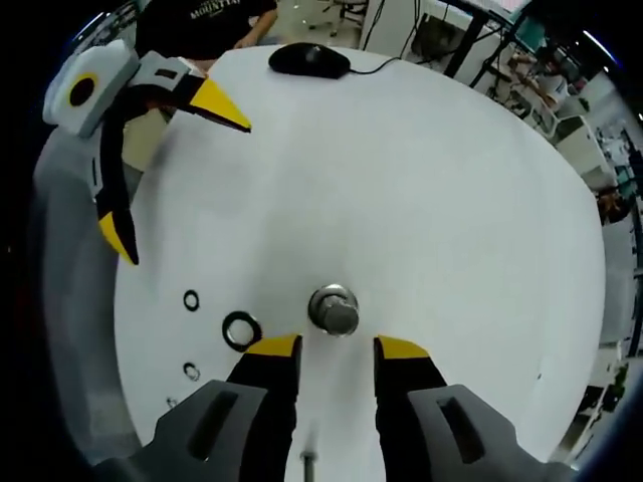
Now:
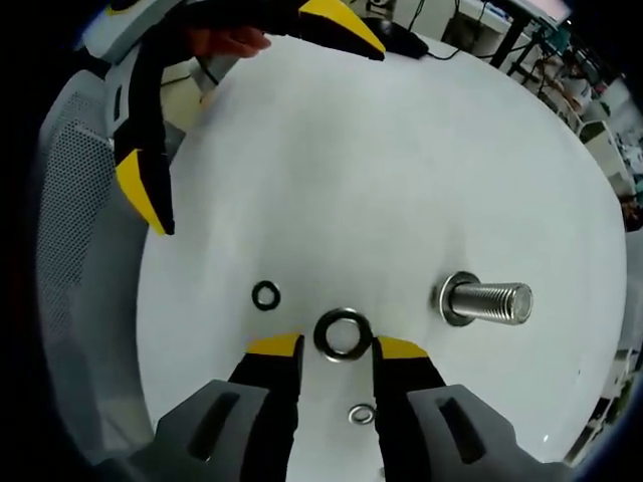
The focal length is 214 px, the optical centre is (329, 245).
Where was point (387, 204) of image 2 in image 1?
[278, 232]
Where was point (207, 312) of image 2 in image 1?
[162, 317]
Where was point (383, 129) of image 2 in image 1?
[284, 163]
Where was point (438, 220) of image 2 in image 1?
[325, 241]
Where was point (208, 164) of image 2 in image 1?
[158, 204]
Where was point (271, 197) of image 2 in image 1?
[198, 231]
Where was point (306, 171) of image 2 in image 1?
[221, 209]
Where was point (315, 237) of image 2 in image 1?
[226, 261]
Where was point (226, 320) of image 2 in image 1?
[174, 322]
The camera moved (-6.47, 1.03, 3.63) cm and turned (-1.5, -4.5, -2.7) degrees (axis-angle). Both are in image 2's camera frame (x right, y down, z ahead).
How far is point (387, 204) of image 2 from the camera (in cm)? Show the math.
Same point in image 1: (278, 232)
Lens distortion: small
Without the rotation = (278, 232) rotated by (1.5, 4.5, 2.7) degrees = (296, 225)
Shift in x = 296 - 387 = -91 px
Pixels from centre = 296 - 329 = -33 px
Depth = (focal length · move right - pixels from centre · move ahead) / shift = (214 · (-6.47) - (-33) · 3.63) / (-91) = (-1384.58 - (-119.79)) / (-91) = -1264.79 / (-91) = 13.9 cm
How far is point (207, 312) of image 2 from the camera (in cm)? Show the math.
Same point in image 1: (162, 317)
Lens distortion: too large to triangulate
Estimated depth ≈ 12.5 cm
